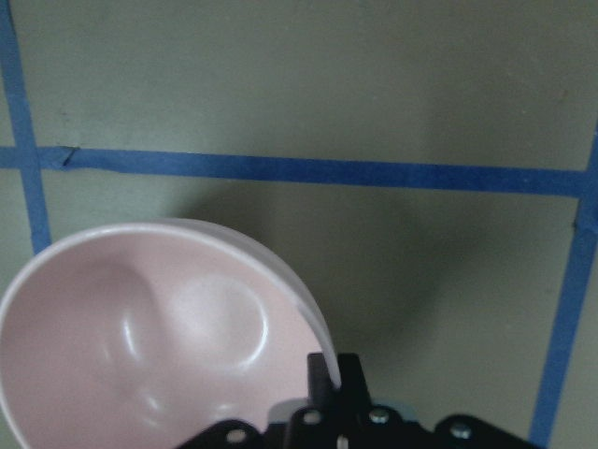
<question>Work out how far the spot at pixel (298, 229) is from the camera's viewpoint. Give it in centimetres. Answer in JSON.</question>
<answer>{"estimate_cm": 18.5}</answer>
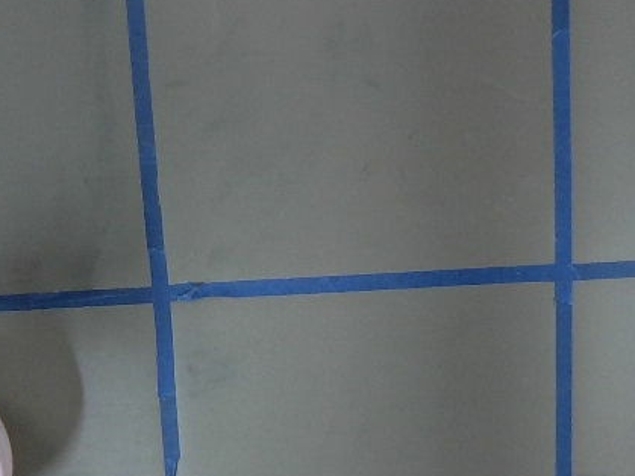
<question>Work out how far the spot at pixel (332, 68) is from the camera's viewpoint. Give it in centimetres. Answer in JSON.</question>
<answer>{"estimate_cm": 39.5}</answer>
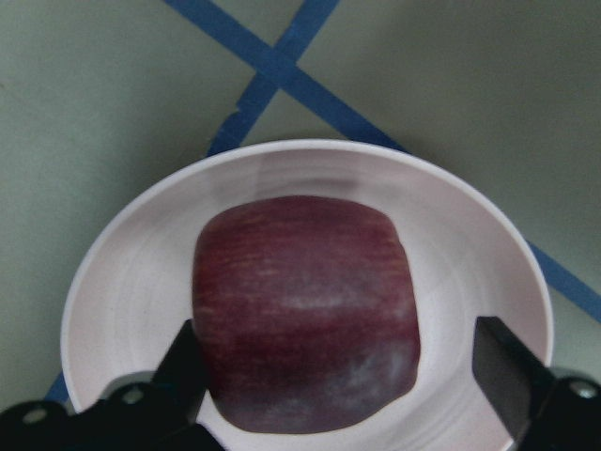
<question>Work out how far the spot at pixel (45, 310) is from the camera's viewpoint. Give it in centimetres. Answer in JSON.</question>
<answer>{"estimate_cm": 19.8}</answer>
